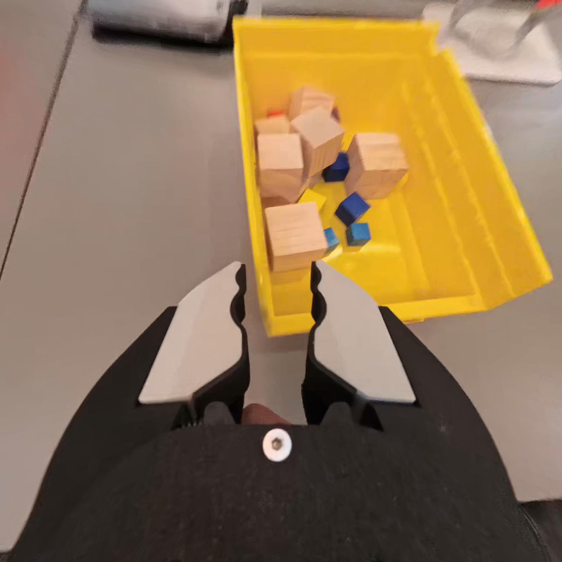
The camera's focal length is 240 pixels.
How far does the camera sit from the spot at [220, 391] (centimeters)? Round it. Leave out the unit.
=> 7
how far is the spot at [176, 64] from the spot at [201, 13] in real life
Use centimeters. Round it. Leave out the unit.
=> 7
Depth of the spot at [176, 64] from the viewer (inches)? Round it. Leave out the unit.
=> 13
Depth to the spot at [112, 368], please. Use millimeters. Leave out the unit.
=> 69
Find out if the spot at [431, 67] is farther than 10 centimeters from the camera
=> Yep.
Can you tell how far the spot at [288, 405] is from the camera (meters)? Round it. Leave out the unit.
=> 0.23
